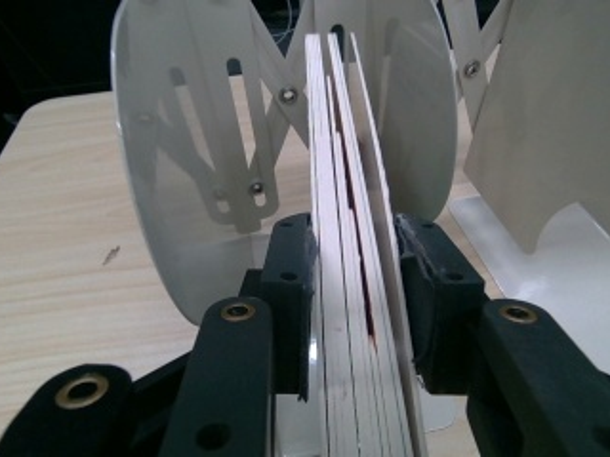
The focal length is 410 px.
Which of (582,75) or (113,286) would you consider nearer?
(582,75)

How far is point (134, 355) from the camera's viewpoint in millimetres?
219

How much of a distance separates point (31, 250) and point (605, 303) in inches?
13.79

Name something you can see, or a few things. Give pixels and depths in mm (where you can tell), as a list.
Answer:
- scissor links [286, 94]: 209 mm
- thin white book [353, 286]

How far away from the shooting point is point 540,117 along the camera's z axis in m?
0.188

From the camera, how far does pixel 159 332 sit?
22.7cm

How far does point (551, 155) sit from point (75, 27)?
4.345ft

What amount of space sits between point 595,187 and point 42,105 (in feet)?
1.484

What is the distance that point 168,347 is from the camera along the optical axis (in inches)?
8.70

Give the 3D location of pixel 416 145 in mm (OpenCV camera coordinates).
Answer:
(40, -30, 146)

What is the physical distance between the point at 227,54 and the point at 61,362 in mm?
179

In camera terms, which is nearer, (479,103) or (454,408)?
(454,408)

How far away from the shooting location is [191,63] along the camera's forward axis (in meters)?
0.177

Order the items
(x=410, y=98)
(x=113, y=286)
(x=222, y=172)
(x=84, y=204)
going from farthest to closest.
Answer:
(x=84, y=204)
(x=113, y=286)
(x=222, y=172)
(x=410, y=98)

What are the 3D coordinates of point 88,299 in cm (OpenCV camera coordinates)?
(-12.7, 4.2, 24.6)

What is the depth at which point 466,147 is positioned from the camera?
0.315 m

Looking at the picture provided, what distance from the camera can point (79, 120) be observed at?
0.378m

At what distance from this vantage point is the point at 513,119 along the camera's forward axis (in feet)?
0.680
